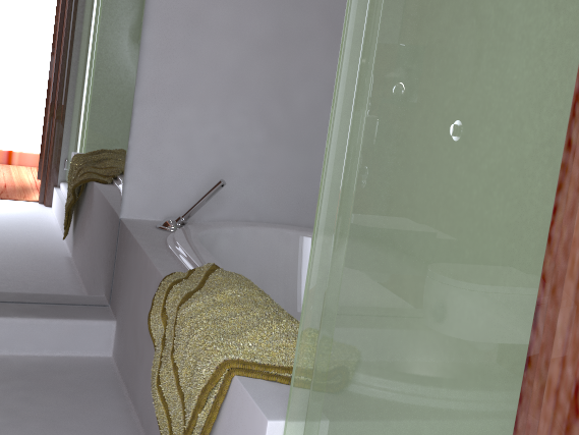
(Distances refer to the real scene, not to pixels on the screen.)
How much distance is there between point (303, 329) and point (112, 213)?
1779 mm

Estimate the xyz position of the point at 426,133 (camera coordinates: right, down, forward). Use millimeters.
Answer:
(196, -119, 1278)

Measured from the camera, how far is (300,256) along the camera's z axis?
3.33m

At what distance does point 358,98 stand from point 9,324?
6.33 ft

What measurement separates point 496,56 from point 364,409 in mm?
590

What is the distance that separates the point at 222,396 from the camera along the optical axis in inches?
73.6

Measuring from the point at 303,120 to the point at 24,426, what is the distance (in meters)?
1.50

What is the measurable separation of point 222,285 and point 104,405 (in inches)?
27.8

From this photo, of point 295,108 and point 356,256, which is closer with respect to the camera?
point 356,256

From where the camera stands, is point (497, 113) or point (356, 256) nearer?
point (497, 113)

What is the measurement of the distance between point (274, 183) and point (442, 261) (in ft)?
7.37

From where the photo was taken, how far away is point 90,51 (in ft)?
10.2

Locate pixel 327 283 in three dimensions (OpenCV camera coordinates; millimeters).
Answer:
(66, 115, 1581)

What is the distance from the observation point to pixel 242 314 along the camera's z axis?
2.08 m

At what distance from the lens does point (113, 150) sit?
3192 mm

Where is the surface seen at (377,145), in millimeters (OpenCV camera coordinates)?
(140, -115, 1431)

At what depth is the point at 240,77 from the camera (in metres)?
3.31

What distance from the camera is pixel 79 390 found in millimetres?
2841

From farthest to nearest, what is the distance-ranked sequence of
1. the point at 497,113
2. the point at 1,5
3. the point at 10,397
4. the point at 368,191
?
the point at 1,5 → the point at 10,397 → the point at 368,191 → the point at 497,113

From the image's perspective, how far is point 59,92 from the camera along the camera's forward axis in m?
3.09

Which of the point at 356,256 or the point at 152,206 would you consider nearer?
the point at 356,256

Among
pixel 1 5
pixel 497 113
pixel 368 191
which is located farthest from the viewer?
pixel 1 5

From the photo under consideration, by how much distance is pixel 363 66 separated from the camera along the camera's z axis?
1502 mm
